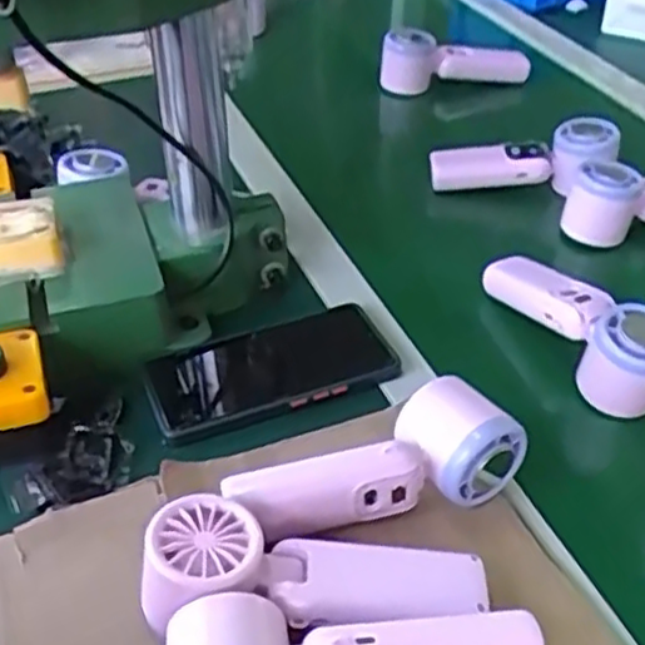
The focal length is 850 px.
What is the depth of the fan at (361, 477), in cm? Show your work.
Edge pixels: (265, 540), (516, 420)
Actual size ≈ 15.1 cm
Size in pixels = sqrt((516 - 265)^2 + (540 - 420)^2) = 278 px
Depth = focal length * actual size / size in pixels = 850 * 15.1 / 278 = 46.2 cm
